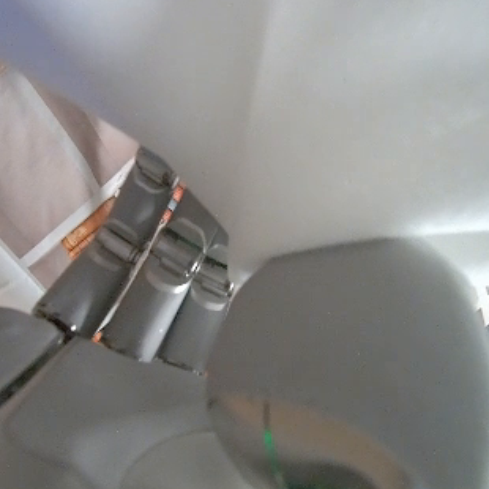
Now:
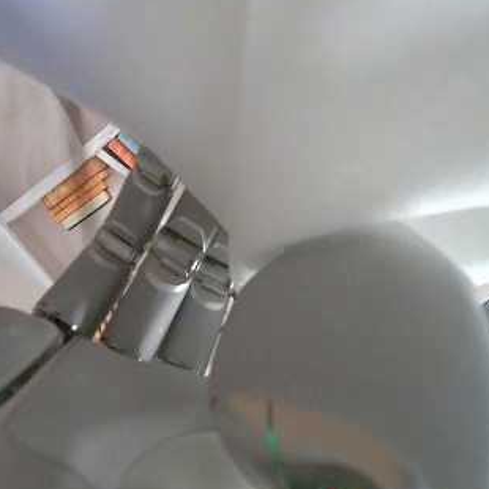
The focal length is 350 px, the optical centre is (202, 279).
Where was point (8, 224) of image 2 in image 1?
[29, 268]
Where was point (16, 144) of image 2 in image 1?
[36, 190]
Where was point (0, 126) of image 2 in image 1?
[21, 175]
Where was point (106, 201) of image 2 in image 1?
hidden
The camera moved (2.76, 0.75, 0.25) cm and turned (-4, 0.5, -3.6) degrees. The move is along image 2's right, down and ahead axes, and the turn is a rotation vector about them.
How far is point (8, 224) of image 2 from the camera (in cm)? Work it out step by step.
In image 1: (29, 268)
Lens distortion: small
Without the rotation = (29, 268) rotated by (4, -0.5, 3.6) degrees = (26, 232)
Disparity in x = 26 − 8 = 18 px
Pixels from centre = 26 − 202 = -176 px
Depth = (focal length × move right − pixels from centre × move ahead) ÷ disparity = (350 × 2.76 − (-176) × 0.25) ÷ 18 = (966 − (-44)) ÷ 18 = 1010 ÷ 18 = 56.1 cm
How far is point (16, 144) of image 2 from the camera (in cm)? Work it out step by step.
In image 1: (36, 190)
Lens distortion: small, but non-square pixels can throw off triangulation
Estimated depth ≈ 52.5 cm
